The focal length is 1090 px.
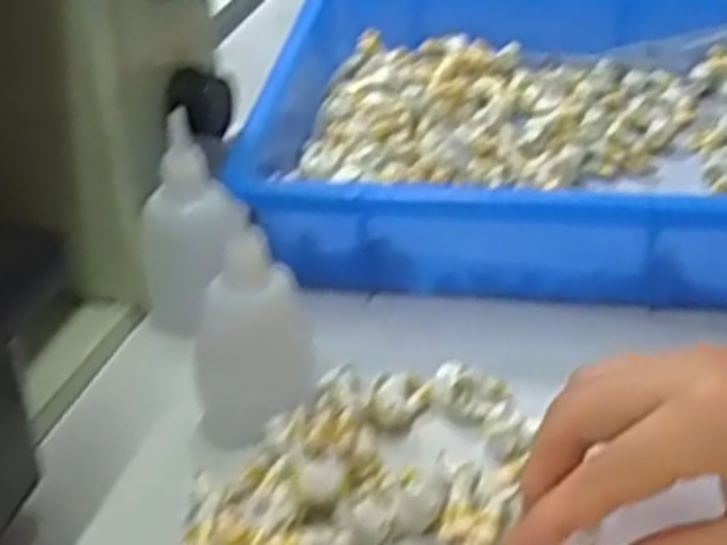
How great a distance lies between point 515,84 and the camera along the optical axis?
605 mm

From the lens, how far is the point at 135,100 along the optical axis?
457 mm

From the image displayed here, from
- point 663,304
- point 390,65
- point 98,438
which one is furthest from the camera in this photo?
point 390,65

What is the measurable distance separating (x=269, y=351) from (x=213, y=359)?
0.02 meters

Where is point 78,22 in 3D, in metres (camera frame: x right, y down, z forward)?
(-0.105, -0.093, 0.405)

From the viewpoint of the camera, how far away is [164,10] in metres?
0.46

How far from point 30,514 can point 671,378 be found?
9.04 inches

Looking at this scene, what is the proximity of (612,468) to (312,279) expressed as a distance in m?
0.21

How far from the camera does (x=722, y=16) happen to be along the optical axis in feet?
1.99

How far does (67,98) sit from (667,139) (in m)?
0.32

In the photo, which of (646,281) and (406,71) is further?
(406,71)

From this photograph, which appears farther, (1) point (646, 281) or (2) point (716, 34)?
(2) point (716, 34)

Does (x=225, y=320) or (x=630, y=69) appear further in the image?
(x=630, y=69)

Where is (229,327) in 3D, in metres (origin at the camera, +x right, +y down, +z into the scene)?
(-0.048, 0.020, 0.400)

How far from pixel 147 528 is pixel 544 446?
0.476 ft

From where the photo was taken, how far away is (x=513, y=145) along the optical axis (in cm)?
55.9

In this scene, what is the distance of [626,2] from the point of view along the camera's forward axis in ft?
2.01

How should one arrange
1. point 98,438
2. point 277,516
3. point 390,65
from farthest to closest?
1. point 390,65
2. point 98,438
3. point 277,516

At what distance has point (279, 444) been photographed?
402mm

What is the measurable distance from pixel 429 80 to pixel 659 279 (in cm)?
18.2

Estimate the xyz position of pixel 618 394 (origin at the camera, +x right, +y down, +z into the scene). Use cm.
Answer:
(7.8, 3.7, 33.0)

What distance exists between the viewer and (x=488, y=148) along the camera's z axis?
551mm

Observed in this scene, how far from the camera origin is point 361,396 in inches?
15.98
